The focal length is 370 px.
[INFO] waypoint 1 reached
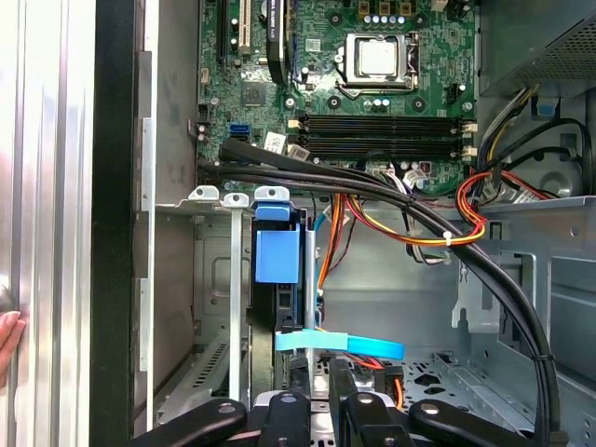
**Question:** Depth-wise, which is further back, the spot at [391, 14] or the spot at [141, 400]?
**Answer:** spot at [391, 14]

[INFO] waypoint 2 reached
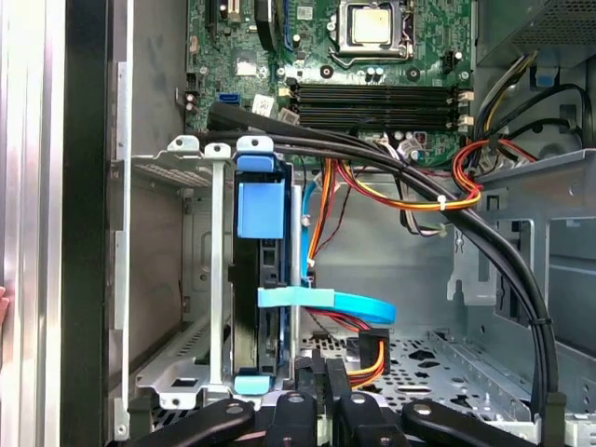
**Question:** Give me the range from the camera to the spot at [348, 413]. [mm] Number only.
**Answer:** 102

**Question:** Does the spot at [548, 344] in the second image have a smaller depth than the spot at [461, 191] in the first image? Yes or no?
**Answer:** yes

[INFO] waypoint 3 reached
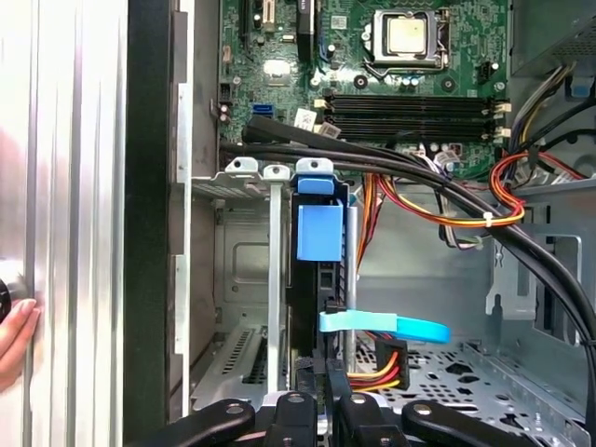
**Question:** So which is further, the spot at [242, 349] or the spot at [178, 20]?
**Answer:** spot at [242, 349]

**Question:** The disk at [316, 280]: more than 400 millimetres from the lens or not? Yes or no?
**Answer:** no

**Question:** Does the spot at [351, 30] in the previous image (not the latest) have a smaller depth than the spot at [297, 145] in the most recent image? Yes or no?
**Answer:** no

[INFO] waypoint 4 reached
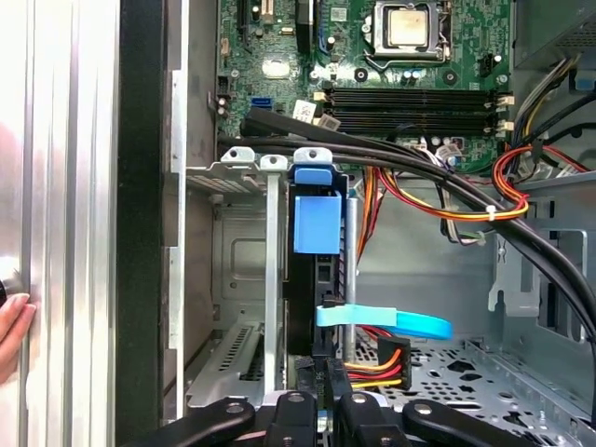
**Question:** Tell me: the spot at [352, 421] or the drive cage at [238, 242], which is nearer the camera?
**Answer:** spot at [352, 421]

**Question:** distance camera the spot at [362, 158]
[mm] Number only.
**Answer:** 240

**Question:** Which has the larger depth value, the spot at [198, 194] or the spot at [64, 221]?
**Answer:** spot at [64, 221]

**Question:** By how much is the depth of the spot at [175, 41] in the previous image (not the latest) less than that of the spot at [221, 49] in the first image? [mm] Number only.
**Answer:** 158

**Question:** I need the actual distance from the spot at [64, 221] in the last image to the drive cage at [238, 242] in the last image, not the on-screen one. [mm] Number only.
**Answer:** 156

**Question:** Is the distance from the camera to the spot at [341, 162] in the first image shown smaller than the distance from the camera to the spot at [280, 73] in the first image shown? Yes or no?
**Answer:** no

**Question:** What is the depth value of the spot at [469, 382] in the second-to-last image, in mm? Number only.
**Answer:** 257

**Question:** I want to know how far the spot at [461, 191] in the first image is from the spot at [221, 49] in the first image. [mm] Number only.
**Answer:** 236

